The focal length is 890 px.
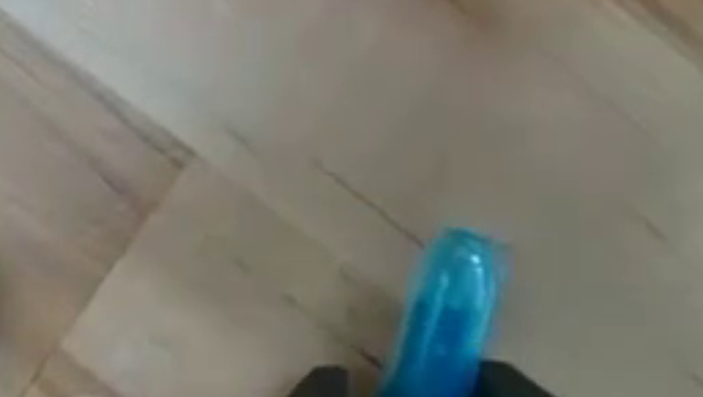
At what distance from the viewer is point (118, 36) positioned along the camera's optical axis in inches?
3.33

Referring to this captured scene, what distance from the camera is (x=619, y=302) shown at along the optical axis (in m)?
0.087

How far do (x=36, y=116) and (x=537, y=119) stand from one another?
48mm

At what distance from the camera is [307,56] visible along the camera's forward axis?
3.34 inches

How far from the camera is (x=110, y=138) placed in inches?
3.37

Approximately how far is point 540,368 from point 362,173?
26mm

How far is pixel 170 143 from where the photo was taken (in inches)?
3.37

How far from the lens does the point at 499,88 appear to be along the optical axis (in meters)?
0.085

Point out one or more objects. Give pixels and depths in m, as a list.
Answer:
- light blue marker (422, 392): 0.087 m

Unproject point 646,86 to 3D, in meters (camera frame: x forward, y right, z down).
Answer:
(0.085, 0.028, -0.011)

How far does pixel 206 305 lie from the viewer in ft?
0.286

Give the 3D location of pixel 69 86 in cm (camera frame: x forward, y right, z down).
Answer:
(8.5, -2.7, -1.1)

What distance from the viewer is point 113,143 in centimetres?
8.6
